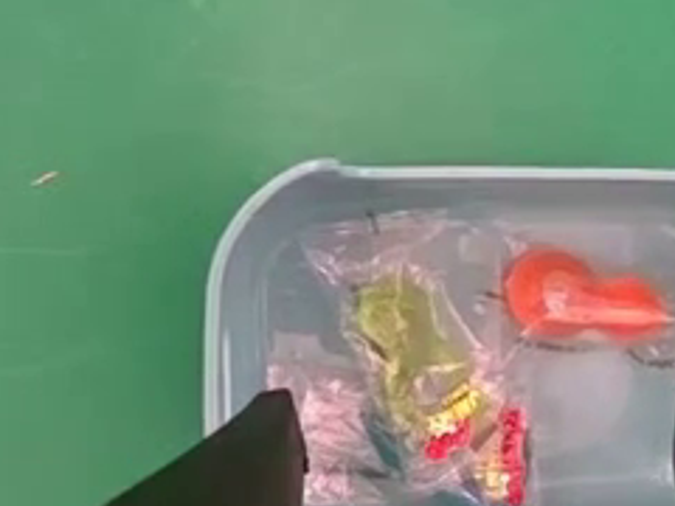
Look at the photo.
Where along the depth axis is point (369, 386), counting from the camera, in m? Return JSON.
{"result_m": 0.238}
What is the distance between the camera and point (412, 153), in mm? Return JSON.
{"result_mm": 243}
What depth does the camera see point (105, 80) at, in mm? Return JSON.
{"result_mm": 230}
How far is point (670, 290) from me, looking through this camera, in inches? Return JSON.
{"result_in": 9.6}
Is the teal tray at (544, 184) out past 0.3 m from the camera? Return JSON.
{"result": false}
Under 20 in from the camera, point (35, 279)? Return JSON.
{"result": true}
